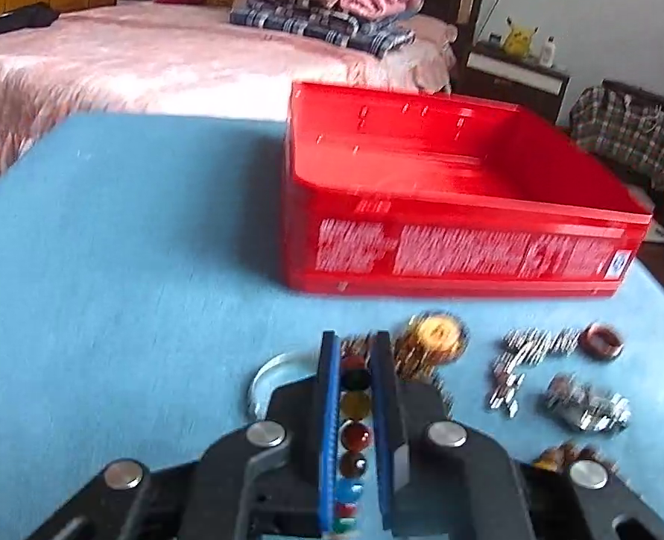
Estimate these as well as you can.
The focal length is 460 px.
Report the depth difference of the surface at (80, 51) with respect to the surface at (128, 452). (Unit: m)
0.747 metres.
From the camera, how far is the surface at (462, 57) (m)?
1.945 metres.
Estimate the distance between the camera and the surface at (191, 413). (Unit: m)
0.186 metres.
Give the 3D distance separating the surface at (85, 343) and the surface at (226, 195). (Unit: m)
0.172 metres.
What's the camera's distance to the surface at (226, 195) (m)?
0.343 metres.
Taking depth into account, what's the distance between the surface at (80, 51) and the surface at (462, 57) (m)?
1.688 metres.
